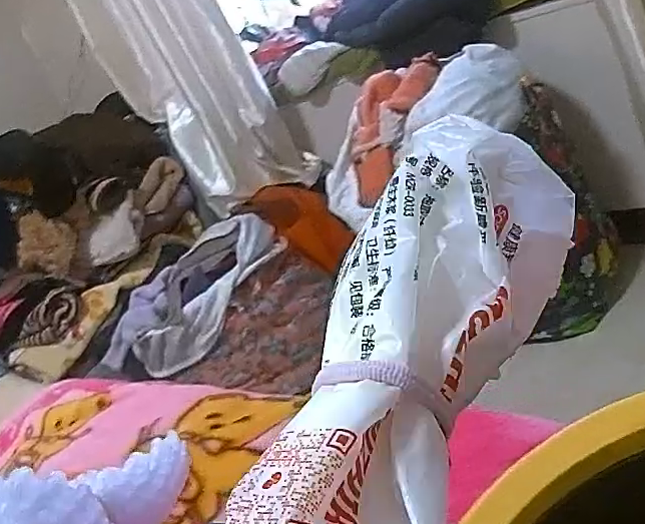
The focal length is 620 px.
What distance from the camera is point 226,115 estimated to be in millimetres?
1784

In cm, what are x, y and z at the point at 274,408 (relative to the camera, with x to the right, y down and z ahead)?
(-4.1, 12.3, 51.0)

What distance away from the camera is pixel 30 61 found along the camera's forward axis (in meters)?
2.52

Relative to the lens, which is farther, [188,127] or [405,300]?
[188,127]

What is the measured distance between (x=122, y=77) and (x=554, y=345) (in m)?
1.62

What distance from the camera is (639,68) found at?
1041 millimetres

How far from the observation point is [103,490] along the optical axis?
5.40 inches

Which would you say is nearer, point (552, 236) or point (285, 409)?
point (552, 236)

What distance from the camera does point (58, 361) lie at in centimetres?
161.5

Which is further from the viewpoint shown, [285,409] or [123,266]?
[123,266]

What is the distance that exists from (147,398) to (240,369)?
787mm

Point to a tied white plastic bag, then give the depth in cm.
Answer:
(399, 437), 11.3 cm

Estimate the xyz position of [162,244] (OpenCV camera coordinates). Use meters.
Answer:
(-0.500, -0.064, 1.903)

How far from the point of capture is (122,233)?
5.907 ft

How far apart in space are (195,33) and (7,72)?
1.28 metres

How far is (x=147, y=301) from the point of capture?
5.146 feet

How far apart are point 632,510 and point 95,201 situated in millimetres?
1752

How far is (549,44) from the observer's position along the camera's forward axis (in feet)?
4.24
